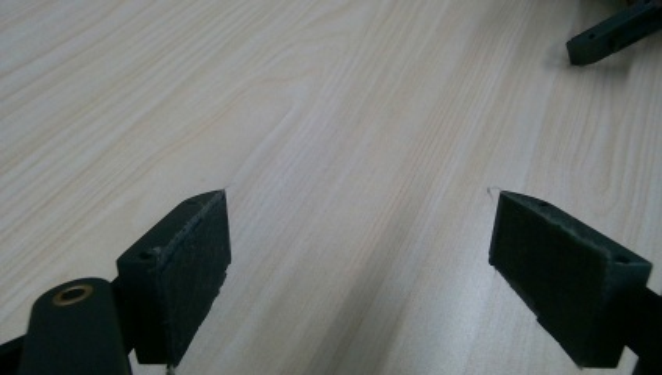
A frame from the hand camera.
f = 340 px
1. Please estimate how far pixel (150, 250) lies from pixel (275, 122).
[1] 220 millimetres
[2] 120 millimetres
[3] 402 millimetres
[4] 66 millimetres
2
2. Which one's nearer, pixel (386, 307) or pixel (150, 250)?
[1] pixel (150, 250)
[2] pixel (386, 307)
1
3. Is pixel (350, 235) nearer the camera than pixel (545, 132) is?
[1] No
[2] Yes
2
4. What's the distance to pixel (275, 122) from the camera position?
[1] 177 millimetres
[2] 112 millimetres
1
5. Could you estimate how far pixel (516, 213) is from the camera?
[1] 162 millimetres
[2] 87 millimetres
2
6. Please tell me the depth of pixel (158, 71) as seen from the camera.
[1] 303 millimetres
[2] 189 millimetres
2
